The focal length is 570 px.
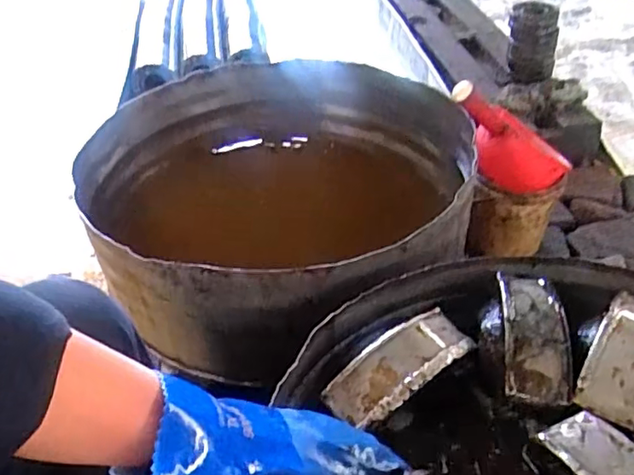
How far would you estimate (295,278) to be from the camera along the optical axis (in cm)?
62.7

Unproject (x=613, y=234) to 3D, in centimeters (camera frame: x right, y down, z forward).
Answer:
(57.7, -0.5, 111.8)

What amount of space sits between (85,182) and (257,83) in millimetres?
339

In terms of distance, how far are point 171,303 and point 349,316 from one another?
0.21 m

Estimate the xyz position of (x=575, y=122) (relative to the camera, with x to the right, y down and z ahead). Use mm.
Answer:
(565, -252, 1254)

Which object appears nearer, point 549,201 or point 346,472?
point 346,472

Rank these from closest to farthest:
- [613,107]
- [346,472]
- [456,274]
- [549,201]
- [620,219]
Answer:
1. [346,472]
2. [456,274]
3. [549,201]
4. [620,219]
5. [613,107]

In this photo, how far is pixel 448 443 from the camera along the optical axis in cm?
52.4

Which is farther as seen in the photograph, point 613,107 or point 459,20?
point 459,20

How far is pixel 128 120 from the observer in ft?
3.22

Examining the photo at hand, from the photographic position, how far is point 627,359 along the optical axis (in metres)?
0.52

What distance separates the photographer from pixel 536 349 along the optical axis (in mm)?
532

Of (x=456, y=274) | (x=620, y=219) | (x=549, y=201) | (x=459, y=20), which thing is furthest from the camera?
(x=459, y=20)

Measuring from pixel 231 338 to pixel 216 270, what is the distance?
0.326 feet

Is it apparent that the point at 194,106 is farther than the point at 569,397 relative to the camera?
Yes

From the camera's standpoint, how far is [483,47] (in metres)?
1.62

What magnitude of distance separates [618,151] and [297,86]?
2.679 feet

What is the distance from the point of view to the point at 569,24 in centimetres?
192.0

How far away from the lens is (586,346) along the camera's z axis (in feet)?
1.78

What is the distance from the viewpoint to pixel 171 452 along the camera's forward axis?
1.109 ft

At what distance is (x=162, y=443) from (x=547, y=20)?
1.31m

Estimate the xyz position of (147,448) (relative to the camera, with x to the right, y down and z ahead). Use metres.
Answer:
(-0.105, 0.131, 0.357)

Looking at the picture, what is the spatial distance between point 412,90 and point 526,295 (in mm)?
484
